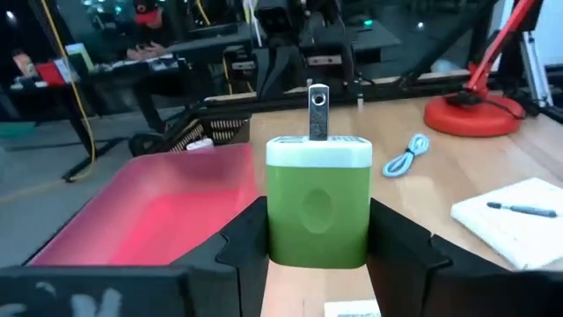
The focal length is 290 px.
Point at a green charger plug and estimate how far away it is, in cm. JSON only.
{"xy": [318, 211], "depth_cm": 8.7}
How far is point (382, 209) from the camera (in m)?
0.092
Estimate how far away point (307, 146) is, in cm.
8.6
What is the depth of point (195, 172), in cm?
43.0
